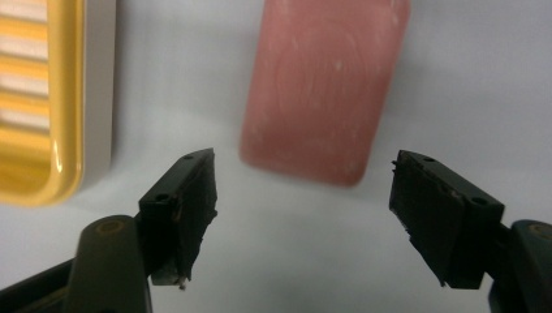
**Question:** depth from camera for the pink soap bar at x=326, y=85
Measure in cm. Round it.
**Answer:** roughly 10 cm

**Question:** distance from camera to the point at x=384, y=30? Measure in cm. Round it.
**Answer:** roughly 10 cm

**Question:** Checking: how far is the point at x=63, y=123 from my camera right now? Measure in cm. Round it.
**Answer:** roughly 11 cm

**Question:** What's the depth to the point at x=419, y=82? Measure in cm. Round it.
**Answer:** roughly 13 cm

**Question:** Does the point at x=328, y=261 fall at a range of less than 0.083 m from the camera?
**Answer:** no

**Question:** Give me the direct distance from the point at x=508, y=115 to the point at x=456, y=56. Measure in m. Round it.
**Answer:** roughly 0.04 m

